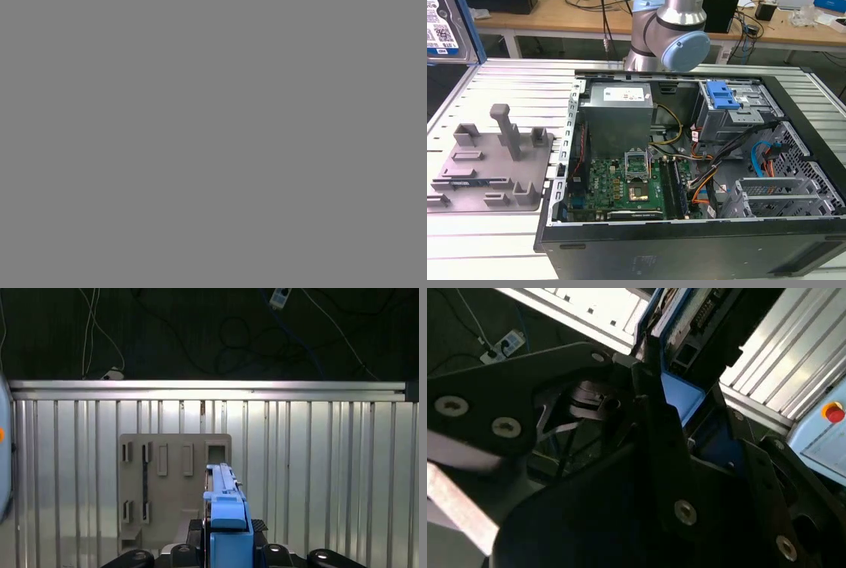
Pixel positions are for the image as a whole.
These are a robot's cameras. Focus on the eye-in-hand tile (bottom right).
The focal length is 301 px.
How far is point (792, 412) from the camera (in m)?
0.58
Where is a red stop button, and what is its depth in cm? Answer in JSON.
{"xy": [833, 411], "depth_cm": 51.8}
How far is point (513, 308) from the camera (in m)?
1.27
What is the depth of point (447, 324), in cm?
130.7
